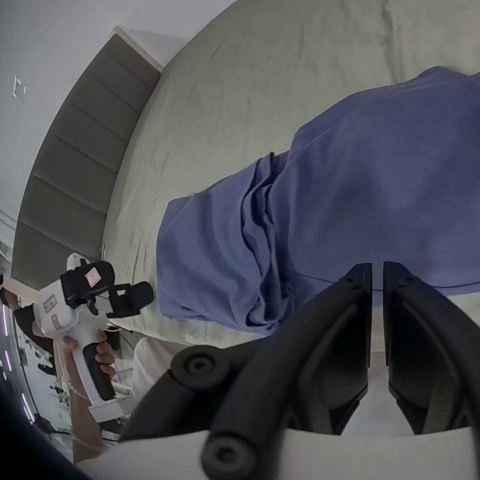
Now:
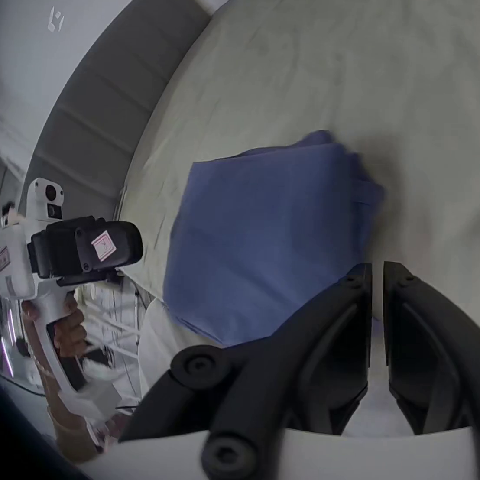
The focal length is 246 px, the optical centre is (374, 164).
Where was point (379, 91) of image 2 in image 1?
[276, 123]
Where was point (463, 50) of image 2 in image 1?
[338, 73]
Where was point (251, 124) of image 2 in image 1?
[192, 168]
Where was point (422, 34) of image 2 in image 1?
[309, 67]
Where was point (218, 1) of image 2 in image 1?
[164, 58]
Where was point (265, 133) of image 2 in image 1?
[202, 174]
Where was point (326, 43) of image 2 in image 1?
[242, 90]
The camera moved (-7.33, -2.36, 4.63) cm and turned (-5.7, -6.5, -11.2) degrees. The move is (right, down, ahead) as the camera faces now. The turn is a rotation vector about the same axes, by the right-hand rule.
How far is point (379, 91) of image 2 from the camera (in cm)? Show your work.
Same point in image 1: (276, 123)
Lens distortion: too large to triangulate
Depth by eye ≈ 22.3 cm
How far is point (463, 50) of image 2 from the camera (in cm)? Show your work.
Same point in image 1: (338, 73)
Lens distortion: too large to triangulate
Depth by eye ≈ 20.9 cm
